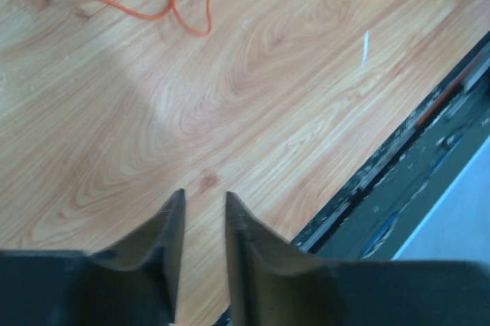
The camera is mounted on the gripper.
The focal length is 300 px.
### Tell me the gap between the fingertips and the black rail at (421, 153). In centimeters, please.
The gap is 36.2 cm.

